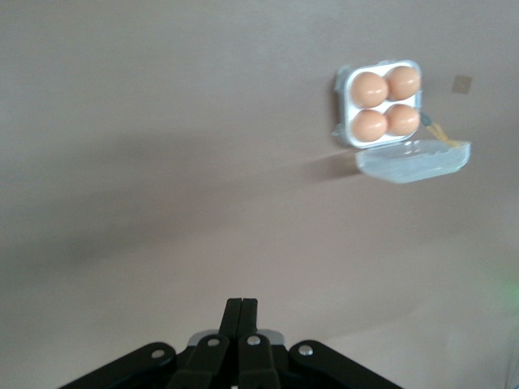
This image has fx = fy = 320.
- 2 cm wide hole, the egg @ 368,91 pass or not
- no
